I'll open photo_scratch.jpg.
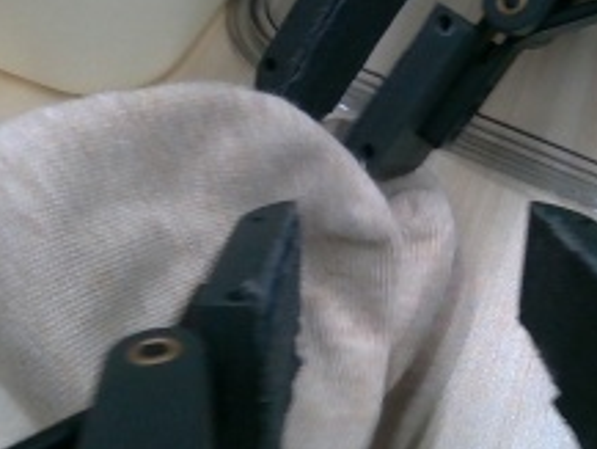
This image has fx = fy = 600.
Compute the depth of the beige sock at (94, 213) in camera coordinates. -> About 8.6cm
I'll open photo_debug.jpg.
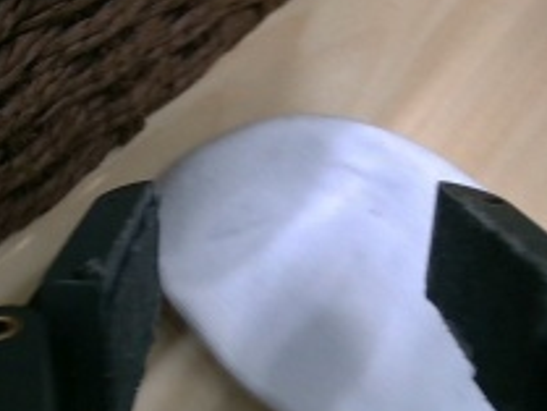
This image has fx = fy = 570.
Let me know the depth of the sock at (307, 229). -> About 14.0cm
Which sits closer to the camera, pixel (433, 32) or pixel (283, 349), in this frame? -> Pixel (283, 349)
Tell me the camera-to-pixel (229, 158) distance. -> About 14.1cm
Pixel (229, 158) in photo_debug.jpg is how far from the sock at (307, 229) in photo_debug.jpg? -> About 2.6cm
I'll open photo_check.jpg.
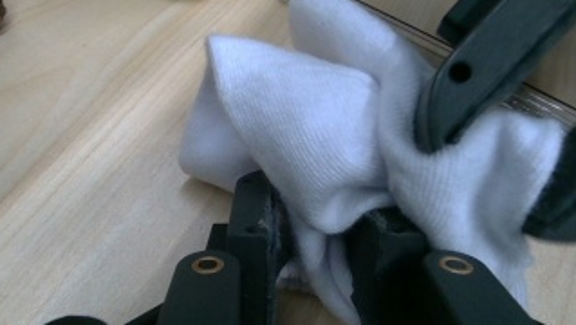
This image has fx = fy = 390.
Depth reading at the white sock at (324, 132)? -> About 7.6cm
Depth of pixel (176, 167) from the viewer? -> About 11.8cm
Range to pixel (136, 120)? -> About 12.4cm
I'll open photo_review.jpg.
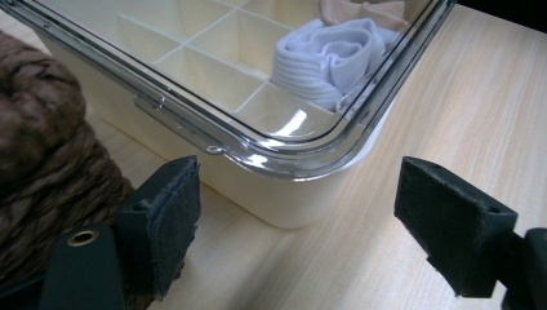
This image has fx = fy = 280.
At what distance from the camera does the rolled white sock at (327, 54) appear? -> About 15.2cm
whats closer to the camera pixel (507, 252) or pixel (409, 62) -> Pixel (507, 252)
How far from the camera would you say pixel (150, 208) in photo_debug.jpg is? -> About 9.2cm
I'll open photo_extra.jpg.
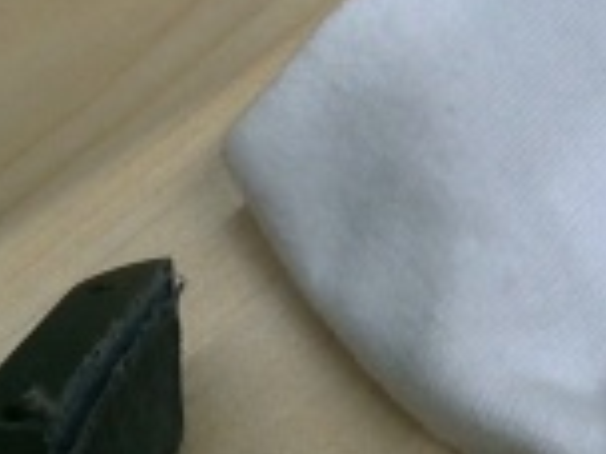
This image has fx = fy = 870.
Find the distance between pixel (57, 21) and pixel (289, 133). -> About 5.8cm
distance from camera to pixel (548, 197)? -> About 9.3cm
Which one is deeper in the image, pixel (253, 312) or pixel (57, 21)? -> Pixel (57, 21)
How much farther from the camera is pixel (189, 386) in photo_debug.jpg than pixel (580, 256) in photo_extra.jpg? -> 3.6cm
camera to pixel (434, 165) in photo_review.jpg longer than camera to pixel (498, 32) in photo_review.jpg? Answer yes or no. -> No
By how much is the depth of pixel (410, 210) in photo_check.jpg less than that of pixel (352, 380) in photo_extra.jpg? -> 4.0cm
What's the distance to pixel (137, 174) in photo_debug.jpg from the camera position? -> About 14.8cm
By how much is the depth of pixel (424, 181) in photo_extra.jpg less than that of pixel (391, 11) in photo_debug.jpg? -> 8.7cm
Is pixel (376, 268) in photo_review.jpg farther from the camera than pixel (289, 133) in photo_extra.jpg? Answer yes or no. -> Yes
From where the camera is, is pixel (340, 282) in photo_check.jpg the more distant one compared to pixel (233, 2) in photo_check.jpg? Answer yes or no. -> No
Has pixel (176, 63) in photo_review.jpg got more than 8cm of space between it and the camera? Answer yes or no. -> Yes
